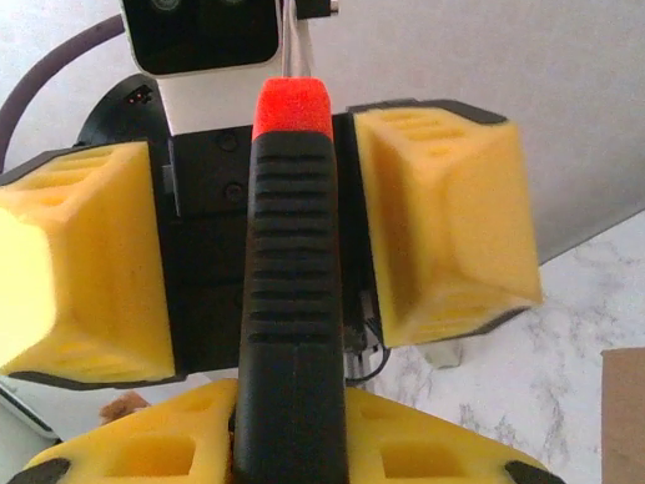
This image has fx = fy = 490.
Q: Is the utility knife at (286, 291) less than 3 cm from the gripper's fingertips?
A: nope
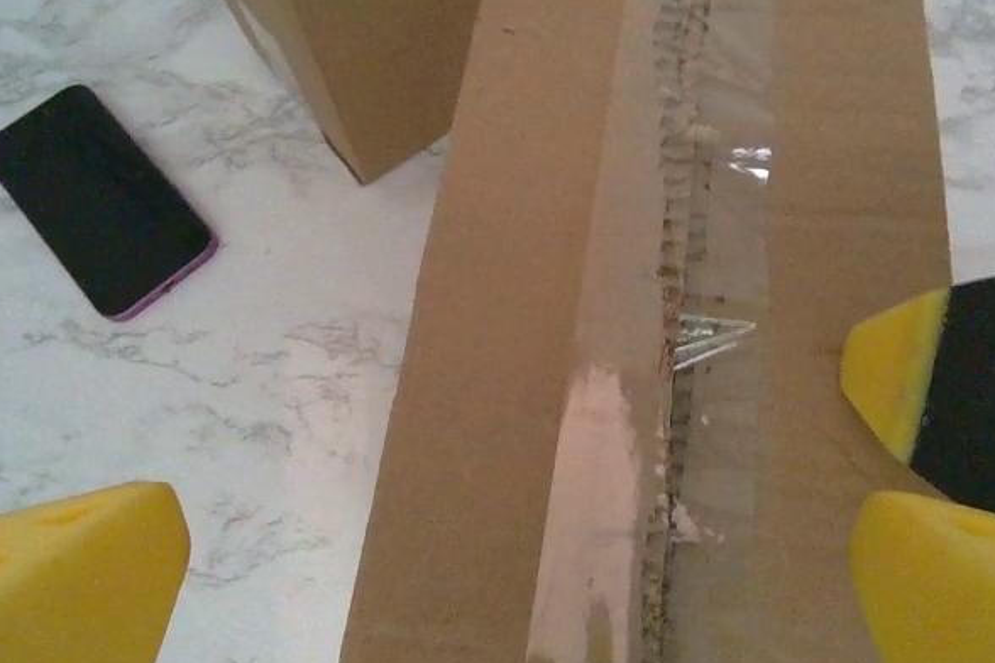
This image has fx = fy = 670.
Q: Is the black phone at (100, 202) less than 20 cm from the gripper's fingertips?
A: nope
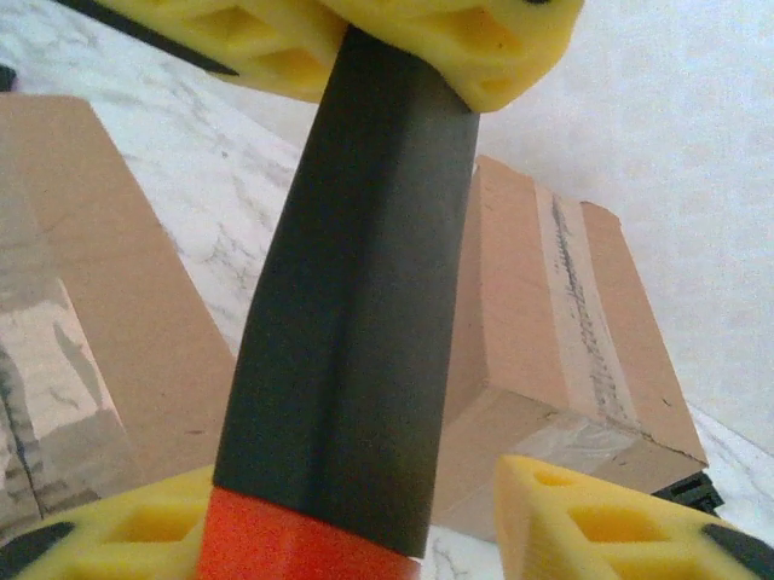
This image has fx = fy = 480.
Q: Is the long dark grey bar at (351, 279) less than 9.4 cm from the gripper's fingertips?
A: yep
